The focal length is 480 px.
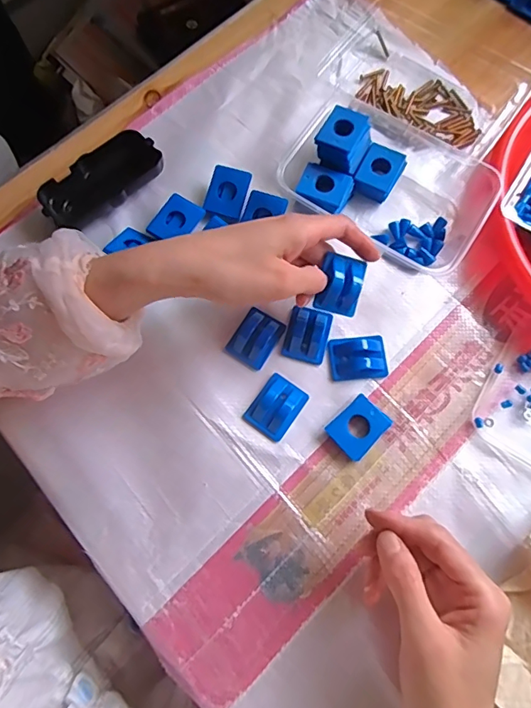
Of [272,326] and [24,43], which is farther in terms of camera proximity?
[24,43]

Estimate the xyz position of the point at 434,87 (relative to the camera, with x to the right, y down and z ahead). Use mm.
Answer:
(165, -261, 457)

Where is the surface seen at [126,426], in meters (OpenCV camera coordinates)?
(-0.106, 0.054, 0.363)

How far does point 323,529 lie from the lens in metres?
0.36

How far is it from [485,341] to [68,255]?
32.3cm

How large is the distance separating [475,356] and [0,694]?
39.6 cm

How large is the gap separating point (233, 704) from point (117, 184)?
41.0 cm

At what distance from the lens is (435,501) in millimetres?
367

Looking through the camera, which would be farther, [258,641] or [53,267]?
[258,641]

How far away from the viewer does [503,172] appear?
394 millimetres

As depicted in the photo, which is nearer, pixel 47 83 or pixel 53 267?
pixel 53 267

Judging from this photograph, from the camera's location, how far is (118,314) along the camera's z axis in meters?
0.31

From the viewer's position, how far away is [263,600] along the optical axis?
345 mm

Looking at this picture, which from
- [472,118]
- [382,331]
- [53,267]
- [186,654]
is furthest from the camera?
[472,118]

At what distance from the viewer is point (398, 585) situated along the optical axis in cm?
29.0

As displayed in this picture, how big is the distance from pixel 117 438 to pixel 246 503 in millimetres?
109

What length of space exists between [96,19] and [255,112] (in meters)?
0.83

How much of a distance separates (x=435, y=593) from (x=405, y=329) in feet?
0.62

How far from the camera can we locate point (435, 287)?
0.41 meters

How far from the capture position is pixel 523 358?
1.259 feet

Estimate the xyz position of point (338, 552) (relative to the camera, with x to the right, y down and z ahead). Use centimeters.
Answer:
(5.2, 14.1, 35.5)

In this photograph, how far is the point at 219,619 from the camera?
1.118 feet

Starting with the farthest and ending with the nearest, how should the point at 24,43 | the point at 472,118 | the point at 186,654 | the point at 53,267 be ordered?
the point at 24,43 > the point at 472,118 > the point at 186,654 > the point at 53,267
